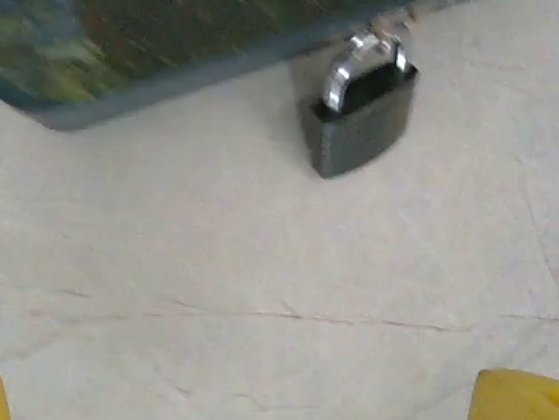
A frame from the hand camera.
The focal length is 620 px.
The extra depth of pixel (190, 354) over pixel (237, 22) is 0.08 m.
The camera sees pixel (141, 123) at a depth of 0.18 m.
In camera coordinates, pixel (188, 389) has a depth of 0.18 m.
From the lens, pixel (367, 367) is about 0.20 m away.
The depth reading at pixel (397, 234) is 0.20 m.
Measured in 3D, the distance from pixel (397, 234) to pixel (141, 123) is 0.09 m.
